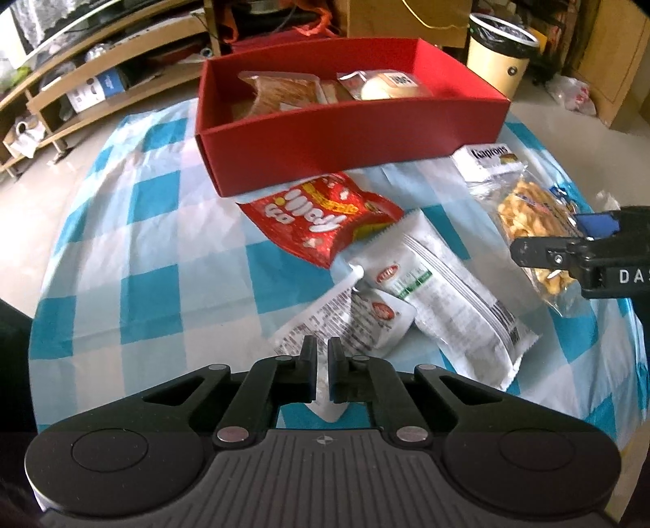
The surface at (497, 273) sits 8.3 inches from the camera.
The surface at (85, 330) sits 7.3 inches from the camera.
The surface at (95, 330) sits 7.3 inches from the camera.
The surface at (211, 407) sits 2.9 inches from the camera.
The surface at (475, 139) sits 10.0 inches from the camera.
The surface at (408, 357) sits 7.2 inches from the camera.
